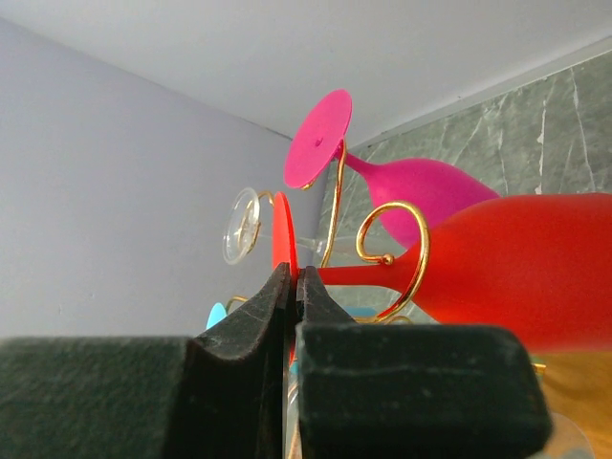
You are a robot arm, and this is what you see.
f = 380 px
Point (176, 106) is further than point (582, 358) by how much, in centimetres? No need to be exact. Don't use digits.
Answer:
Thirty-nine centimetres
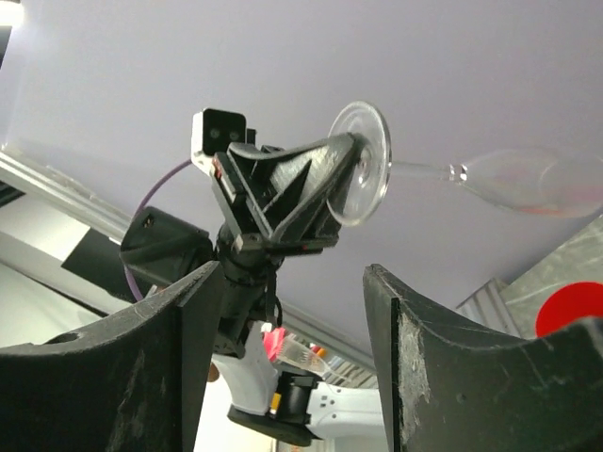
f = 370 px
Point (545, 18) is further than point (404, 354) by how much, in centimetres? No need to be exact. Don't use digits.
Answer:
Thirty-eight centimetres
